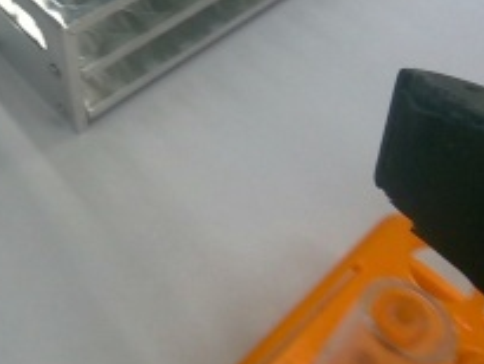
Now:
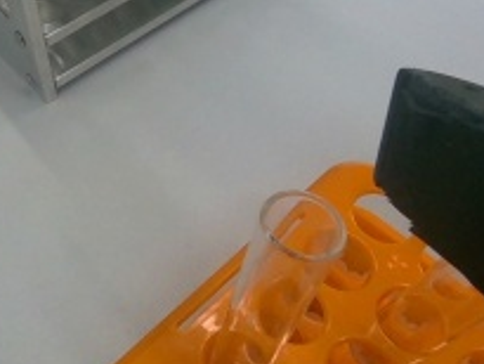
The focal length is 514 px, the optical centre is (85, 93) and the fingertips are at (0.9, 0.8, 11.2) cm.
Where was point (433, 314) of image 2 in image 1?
out of view
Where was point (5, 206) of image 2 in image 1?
[39, 243]
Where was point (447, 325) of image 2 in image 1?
out of view
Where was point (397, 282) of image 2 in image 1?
[464, 345]
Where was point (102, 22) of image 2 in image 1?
[136, 54]
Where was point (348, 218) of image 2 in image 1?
[406, 274]
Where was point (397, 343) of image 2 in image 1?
out of view
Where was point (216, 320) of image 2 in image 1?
out of view
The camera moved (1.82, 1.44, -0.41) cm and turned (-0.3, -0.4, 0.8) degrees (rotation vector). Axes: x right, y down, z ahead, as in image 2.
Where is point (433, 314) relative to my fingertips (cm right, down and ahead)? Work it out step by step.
Match in image 1: out of view, so can't triangulate
Depth ≈ 14.0 cm
Right of the camera = (x − centre x) × depth ÷ focal length = (433 − 85) × 14.0 ÷ 514 = 9.5 cm
Down from the camera = (y − centre y) × depth ÷ focal length = (314 − 93) × 14.0 ÷ 514 = 6.0 cm
From the fingertips = (right, down, depth) − fingertips = (9.5, 6.0, 14.0) − (0.9, 0.8, 11.2) = (8.6, 5.2, 2.8) cm
Between the fingers? no
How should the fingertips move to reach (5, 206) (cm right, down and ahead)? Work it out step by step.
Match in image 1: (39, 243)
Lens distortion: small
Corrected for the turn = (39, 243) rotated by (0.3, 0.4, -0.8) degrees = (45, 241)
Shift in x = 45 − 5 = 40 px
Pixels from centre = 45 − 85 = -40 px
Depth = (focal length × move right − pixels from centre × move ahead) ÷ shift = (514 × 1.82 − (-40) × (-0.41)) ÷ 40 = (935.48 − 16.4) ÷ 40 = 919.08 ÷ 40 = 23.0 cm
Right of the camera = (x − centre x) × depth ÷ focal length = (5 − 85) × 23.0 ÷ 514 = -3.6 cm
Down from the camera = (y − centre y) × depth ÷ focal length = (206 − 93) × 23.0 ÷ 514 = 5.1 cm
From the fingertips = (right, down, depth) − fingertips = (-3.6, 5.1, 23.0) − (0.9, 0.8, 11.2) = (-4.5, 4.3, 11.8) cm
Between the fingers? no
